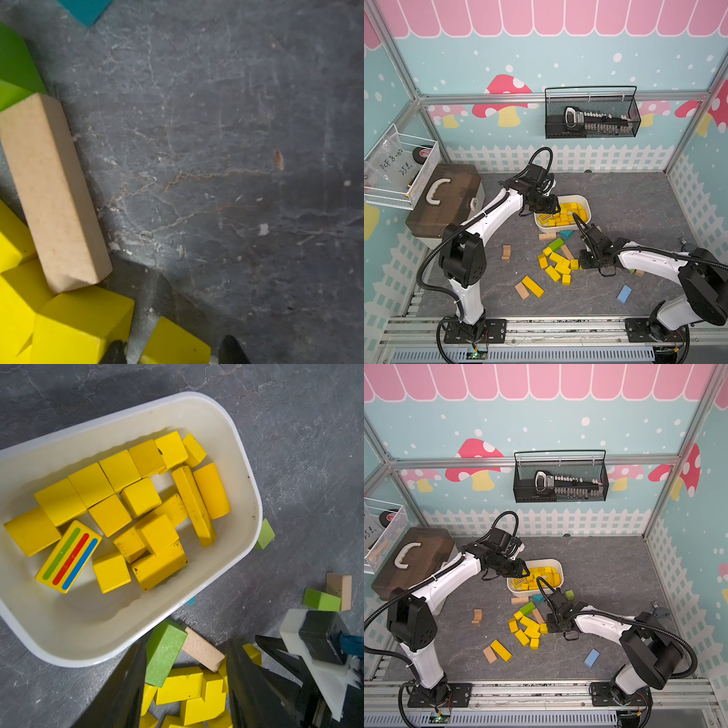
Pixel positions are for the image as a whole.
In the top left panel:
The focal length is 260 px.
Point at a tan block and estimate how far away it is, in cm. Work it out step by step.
Position in the image: (54, 193)
Edges: (21, 203), (85, 182)
Span in the image = sqrt((85 - 21)^2 + (203 - 182)^2) = 67 px
True span ≈ 2.8 cm
Depth = focal length * true span / span in the image = 260 * 2.8 / 67 = 10.9 cm
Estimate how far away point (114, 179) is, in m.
0.11
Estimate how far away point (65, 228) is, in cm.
10.7
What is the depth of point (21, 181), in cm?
10.9
